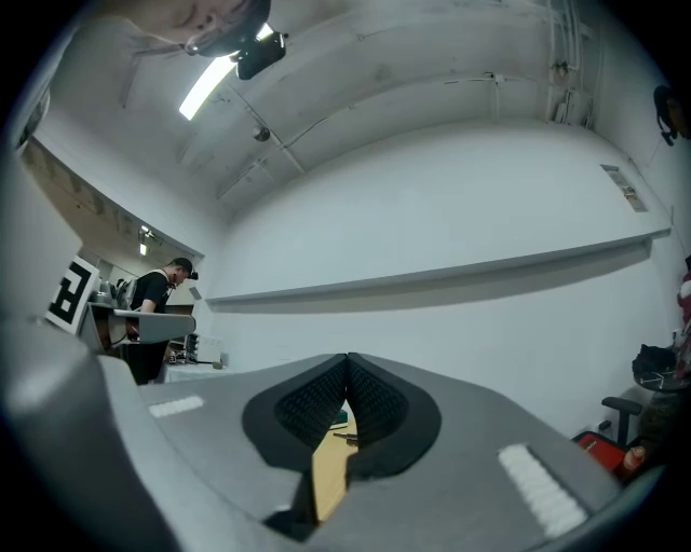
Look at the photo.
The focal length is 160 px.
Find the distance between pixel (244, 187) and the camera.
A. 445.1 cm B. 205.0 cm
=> B
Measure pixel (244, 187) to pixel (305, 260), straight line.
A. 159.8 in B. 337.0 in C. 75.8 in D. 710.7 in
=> C
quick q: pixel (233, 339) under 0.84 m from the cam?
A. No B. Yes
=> A
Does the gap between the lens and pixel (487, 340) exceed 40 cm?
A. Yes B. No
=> A
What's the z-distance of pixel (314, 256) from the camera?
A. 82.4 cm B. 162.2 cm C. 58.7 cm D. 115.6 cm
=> D
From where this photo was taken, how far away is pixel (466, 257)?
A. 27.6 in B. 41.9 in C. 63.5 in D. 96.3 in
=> A
